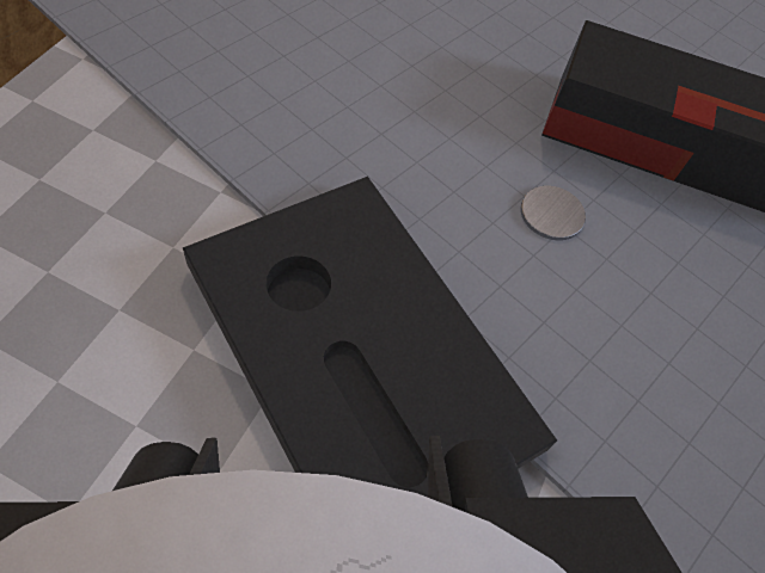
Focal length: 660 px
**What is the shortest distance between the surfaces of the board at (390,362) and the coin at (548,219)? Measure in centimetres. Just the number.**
4

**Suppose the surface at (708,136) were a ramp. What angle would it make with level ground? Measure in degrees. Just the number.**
90

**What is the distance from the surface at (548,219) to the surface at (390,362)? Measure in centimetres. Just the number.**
8

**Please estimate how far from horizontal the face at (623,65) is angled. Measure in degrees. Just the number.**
0

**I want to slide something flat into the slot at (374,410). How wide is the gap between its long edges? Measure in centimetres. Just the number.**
1

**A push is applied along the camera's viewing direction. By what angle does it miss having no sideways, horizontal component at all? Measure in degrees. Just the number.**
32

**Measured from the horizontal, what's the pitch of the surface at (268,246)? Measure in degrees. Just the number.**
0

